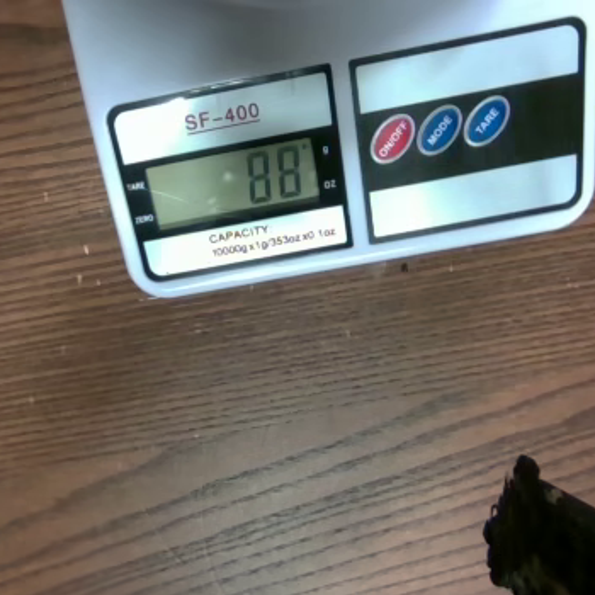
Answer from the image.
> How far must the jaws travel forward to reach the level of the white scale at column 332, row 135?
4.1 in more.
> Which way should the end effector shift to line up with the white scale at column 332, row 135, left or right?
Right, I think.
> Vertical misalignment, gripper frame, to the white scale at column 332, row 135: how much and which way?
Offset is 1.8 in up.
